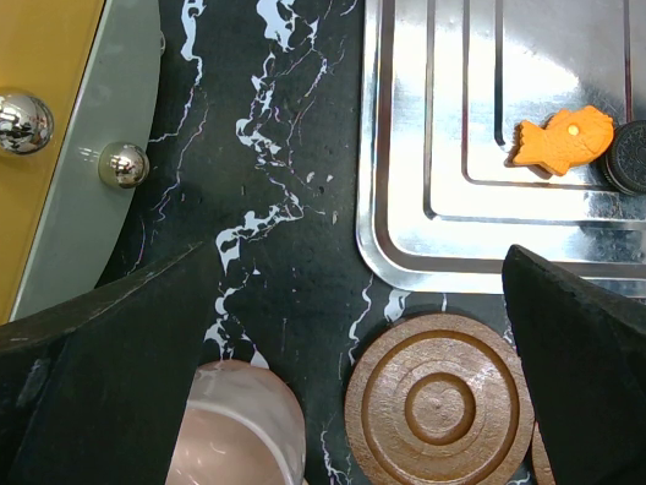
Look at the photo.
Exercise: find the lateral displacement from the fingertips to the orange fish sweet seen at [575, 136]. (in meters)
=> 0.126 to the right
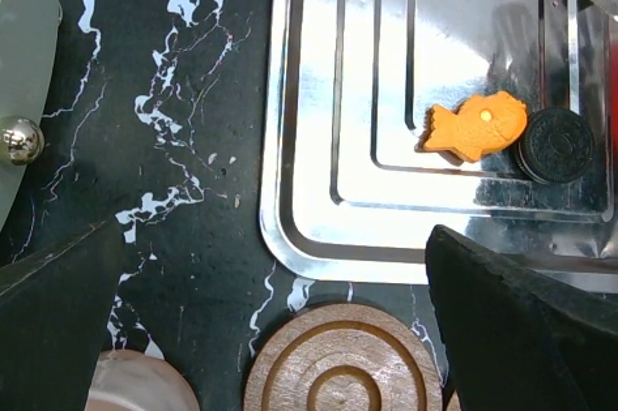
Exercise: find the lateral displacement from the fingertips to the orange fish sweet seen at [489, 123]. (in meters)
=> 0.122 to the right
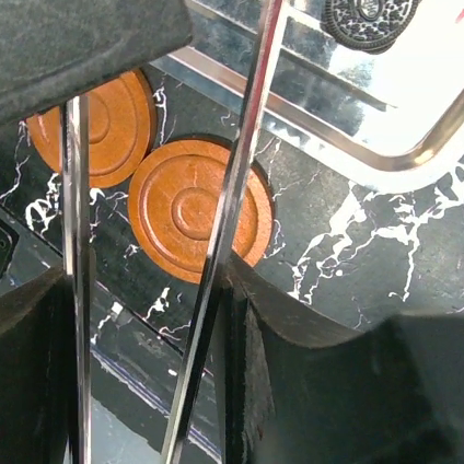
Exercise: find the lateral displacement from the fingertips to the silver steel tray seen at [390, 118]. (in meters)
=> 0.136 to the right
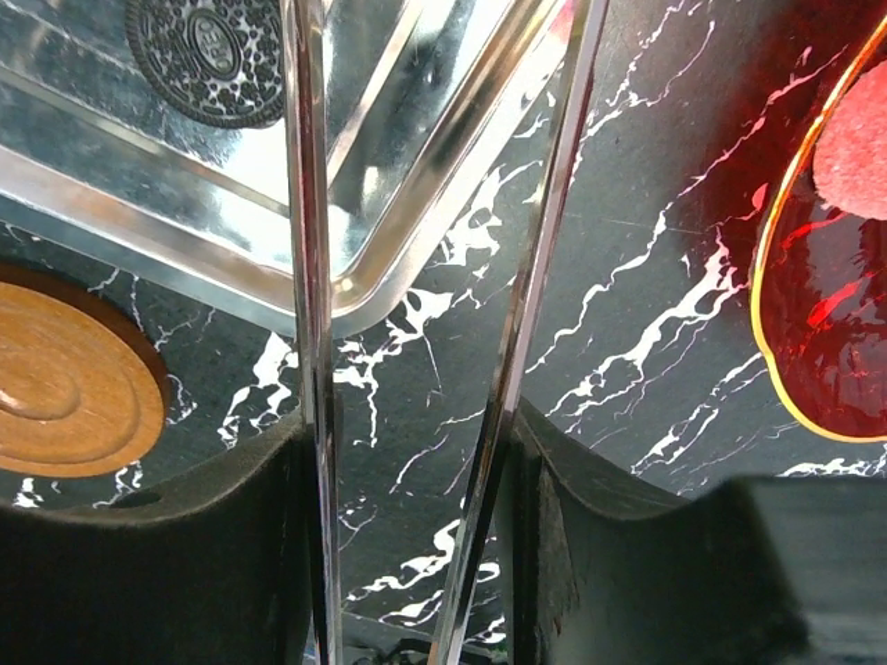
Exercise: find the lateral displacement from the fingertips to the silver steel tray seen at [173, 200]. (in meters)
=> 0.083 to the left
